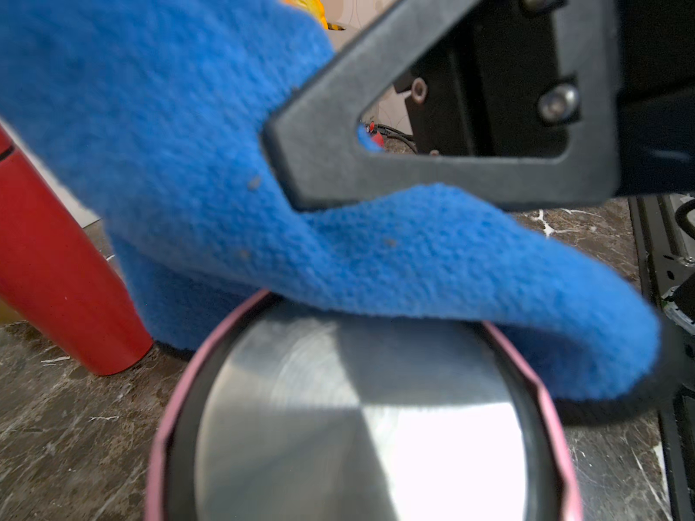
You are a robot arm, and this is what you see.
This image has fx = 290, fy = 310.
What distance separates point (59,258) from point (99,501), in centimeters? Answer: 17 centimeters
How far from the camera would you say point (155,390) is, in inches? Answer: 11 inches
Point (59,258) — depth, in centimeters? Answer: 21 centimeters
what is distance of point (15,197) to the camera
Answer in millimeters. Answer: 183 millimeters
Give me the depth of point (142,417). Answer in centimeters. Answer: 26 centimeters
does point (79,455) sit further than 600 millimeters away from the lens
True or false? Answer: false
